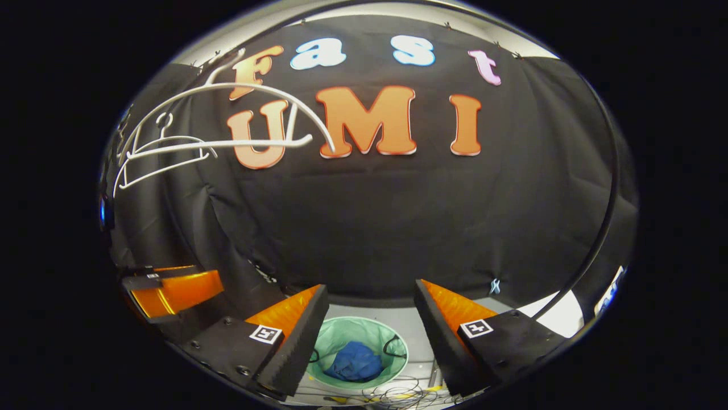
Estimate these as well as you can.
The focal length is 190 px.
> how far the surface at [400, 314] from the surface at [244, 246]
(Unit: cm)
113.8 cm
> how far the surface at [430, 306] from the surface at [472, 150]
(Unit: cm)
76.9 cm
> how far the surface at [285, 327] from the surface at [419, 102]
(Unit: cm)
77.6 cm
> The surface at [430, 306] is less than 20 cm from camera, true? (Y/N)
Y
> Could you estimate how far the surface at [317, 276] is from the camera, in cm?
101.1 cm
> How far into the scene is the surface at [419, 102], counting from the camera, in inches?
22.5 in
